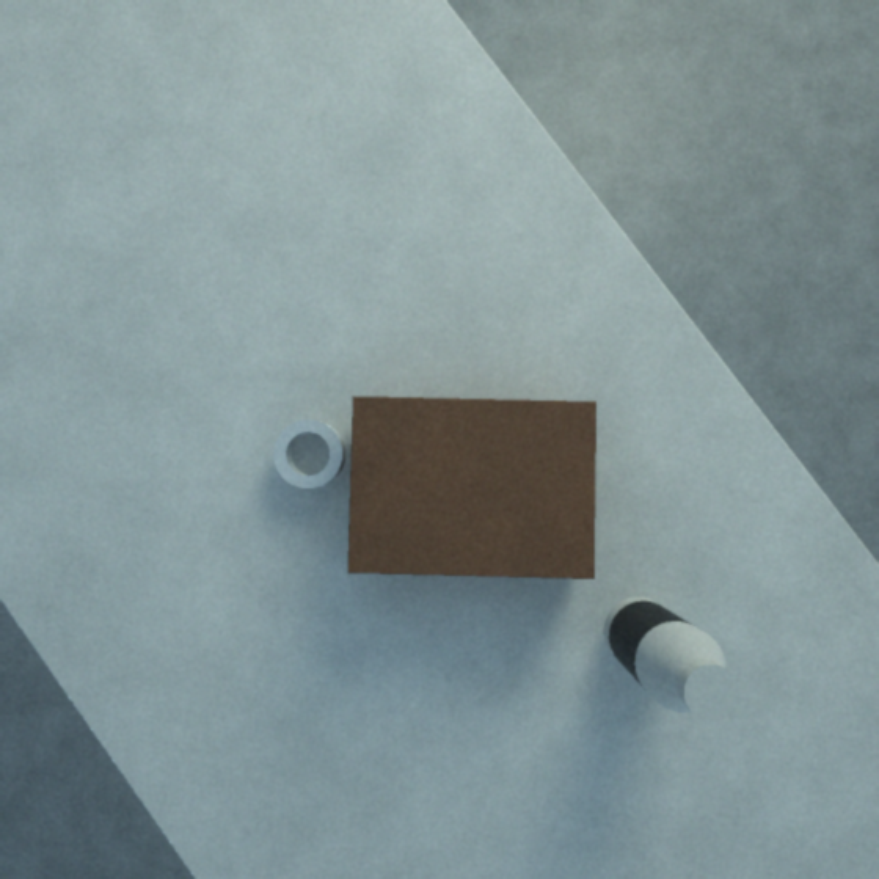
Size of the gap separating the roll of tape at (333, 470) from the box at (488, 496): 0.011 m
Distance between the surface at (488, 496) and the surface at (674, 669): 0.151 m
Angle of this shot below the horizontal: 87 degrees
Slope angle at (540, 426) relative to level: 0 degrees
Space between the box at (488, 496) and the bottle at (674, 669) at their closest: 0.039 m
